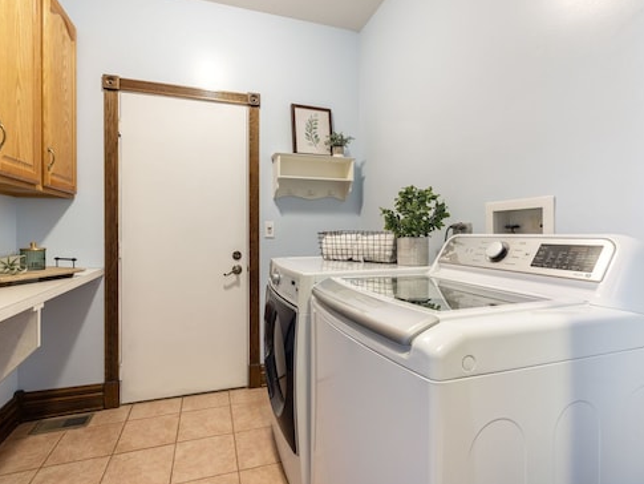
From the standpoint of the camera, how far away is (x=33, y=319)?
1.37m

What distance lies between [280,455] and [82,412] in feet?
4.50

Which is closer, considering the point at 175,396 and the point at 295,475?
the point at 295,475

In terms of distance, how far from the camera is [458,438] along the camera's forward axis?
563 mm

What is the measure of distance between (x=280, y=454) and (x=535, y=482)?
1.24 meters

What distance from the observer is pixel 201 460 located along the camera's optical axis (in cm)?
167

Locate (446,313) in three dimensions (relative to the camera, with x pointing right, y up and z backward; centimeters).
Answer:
(24, -14, -67)

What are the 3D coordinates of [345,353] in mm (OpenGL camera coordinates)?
(56, -271, -842)

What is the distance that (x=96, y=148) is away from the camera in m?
2.09

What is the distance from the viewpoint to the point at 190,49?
2267mm

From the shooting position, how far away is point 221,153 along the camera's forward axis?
2.34m

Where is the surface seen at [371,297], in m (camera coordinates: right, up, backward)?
(0.12, -0.14, -0.86)

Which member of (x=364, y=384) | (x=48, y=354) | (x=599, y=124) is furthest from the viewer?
(x=48, y=354)

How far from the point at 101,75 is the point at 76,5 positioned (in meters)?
0.43

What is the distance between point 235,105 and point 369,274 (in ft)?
5.69

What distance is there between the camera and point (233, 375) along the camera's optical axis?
2392mm

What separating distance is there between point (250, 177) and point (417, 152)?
115 cm

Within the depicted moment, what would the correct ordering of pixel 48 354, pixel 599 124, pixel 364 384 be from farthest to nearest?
pixel 48 354
pixel 599 124
pixel 364 384

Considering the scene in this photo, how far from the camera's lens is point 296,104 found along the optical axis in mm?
2510

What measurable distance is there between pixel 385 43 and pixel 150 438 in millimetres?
2794

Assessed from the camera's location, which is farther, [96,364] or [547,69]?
[96,364]

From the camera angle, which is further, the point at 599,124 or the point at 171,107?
the point at 171,107

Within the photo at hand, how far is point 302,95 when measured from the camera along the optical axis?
2544 millimetres
